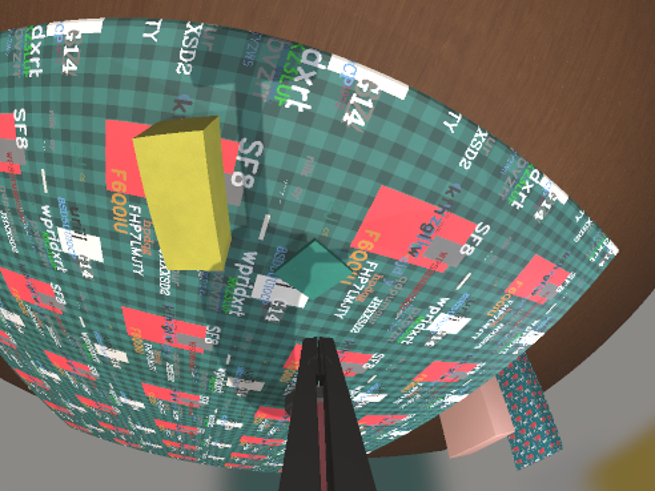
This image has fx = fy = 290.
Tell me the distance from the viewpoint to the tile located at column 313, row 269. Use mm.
236 millimeters
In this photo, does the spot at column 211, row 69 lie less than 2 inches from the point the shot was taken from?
nope
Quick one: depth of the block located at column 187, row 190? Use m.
0.150 meters
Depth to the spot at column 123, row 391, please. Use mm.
380 millimeters
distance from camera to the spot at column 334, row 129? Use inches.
6.9 inches
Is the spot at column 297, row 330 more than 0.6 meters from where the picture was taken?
nope
